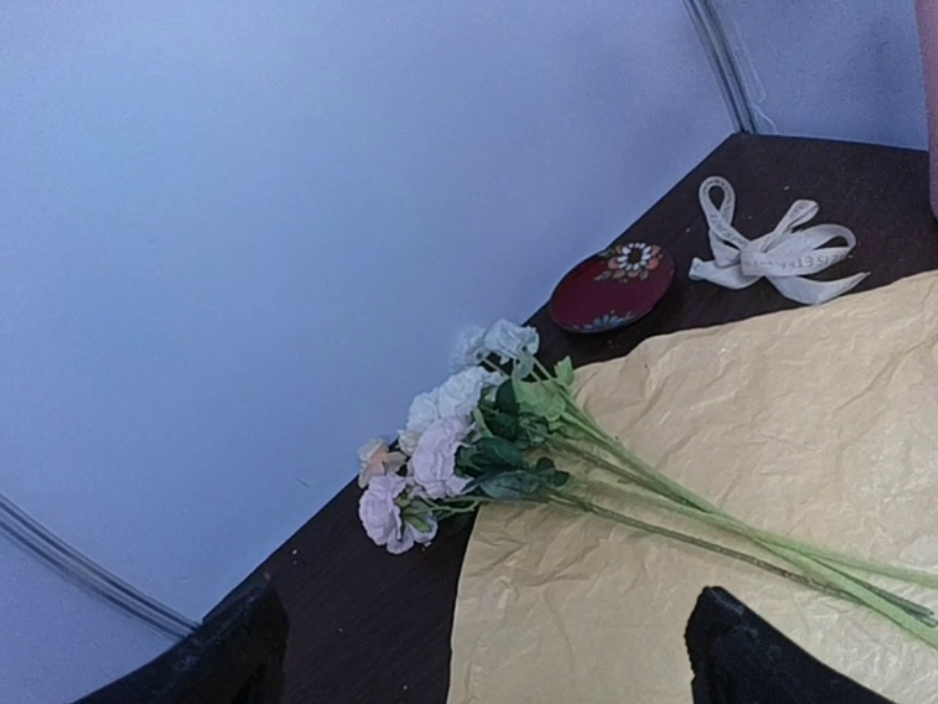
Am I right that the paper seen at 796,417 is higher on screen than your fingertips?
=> Yes.
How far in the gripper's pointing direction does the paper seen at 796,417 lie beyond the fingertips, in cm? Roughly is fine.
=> 22 centimeters forward.
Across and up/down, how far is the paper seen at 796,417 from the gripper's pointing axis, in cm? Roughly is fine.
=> Move the gripper 24 centimeters to the right and 8 centimeters down.
